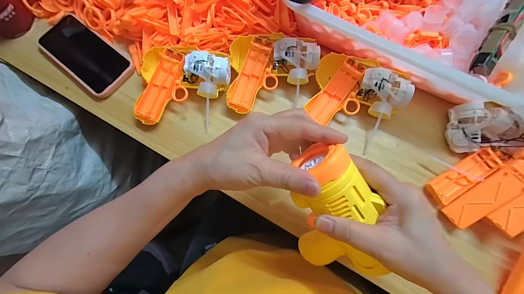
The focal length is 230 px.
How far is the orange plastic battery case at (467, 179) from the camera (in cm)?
32.4
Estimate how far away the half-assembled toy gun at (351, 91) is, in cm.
34.8
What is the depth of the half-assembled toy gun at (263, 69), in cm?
35.8
